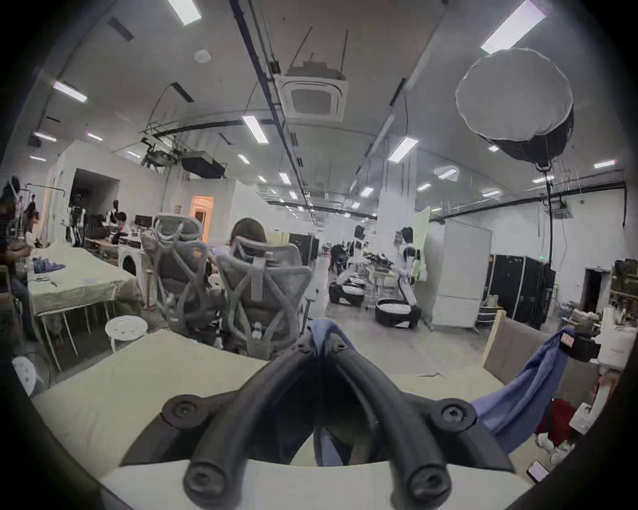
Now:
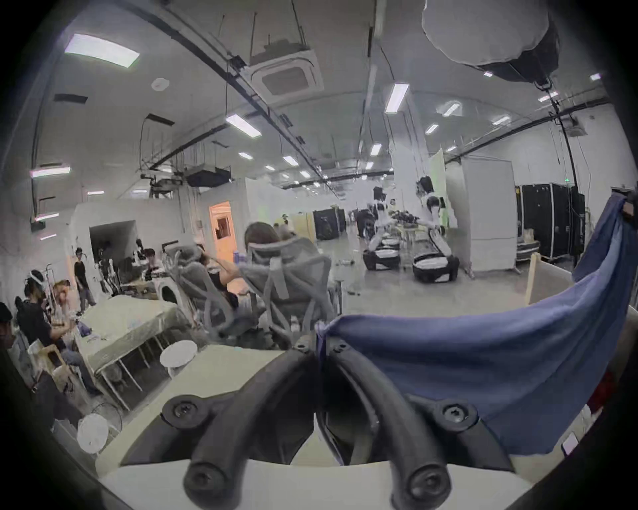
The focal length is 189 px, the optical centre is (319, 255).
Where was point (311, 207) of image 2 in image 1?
[288, 228]
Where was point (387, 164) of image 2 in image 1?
[373, 208]
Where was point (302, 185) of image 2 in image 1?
[286, 205]
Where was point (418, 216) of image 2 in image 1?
[393, 262]
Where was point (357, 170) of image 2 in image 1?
[342, 206]
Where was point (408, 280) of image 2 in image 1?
[368, 319]
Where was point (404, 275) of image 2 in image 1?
[365, 314]
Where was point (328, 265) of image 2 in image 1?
[308, 279]
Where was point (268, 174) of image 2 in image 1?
[258, 184]
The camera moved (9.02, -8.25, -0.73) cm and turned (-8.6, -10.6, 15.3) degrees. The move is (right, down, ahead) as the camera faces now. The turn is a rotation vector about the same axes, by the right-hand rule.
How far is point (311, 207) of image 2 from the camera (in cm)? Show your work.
In image 1: (288, 228)
Lens distortion: small
Without the rotation = (288, 228) rotated by (8.6, 10.6, -15.3) degrees = (313, 204)
Parallax in y = 204 - 207 = -3 px, too small to triangulate
Depth by eye ≈ 741.2 cm
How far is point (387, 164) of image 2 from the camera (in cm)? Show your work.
In image 1: (373, 208)
Lens distortion: too large to triangulate
Depth by eye ≈ 660.6 cm
